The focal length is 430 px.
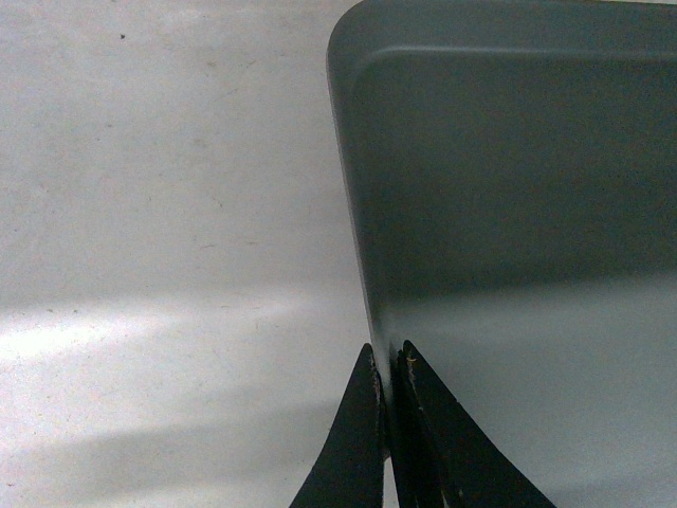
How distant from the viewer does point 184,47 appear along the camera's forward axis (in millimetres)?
192

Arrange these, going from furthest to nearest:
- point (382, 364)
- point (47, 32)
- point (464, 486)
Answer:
point (47, 32)
point (382, 364)
point (464, 486)

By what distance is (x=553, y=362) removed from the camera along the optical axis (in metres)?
0.108

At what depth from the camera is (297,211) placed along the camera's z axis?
0.636 ft

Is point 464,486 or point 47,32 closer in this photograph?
point 464,486

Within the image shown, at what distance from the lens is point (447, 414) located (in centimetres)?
7.4

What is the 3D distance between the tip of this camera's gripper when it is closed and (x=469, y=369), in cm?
2.3

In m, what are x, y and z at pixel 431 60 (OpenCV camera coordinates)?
(0.030, -0.070, 0.149)

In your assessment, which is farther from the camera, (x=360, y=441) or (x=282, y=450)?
(x=282, y=450)

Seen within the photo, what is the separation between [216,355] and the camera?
6.28 inches

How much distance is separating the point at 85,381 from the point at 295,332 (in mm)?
76

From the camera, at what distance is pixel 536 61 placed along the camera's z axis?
15.5 cm

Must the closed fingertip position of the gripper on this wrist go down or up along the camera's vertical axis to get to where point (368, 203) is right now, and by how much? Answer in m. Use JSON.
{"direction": "up", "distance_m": 0.039}

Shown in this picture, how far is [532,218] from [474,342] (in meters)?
0.045

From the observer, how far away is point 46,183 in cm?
18.6

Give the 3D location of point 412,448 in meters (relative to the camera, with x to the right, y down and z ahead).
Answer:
(0.013, 0.037, 0.083)

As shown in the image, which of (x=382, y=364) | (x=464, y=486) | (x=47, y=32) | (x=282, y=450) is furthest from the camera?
(x=47, y=32)

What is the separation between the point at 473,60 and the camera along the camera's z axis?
0.151m

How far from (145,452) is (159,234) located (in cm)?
8.6

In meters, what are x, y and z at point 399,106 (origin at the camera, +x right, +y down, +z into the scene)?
(0.018, -0.051, 0.139)

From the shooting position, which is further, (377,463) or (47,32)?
(47,32)

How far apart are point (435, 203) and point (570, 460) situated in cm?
7.4

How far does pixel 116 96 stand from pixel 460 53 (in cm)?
15.2

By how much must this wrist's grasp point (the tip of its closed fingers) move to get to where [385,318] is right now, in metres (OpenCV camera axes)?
(0.001, -0.008, 0.008)

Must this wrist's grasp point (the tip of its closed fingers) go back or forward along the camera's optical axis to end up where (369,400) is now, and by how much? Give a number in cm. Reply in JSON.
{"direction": "back", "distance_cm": 2.3}

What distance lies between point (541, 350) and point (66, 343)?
0.160 m

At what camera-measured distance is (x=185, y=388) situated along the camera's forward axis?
0.153 metres
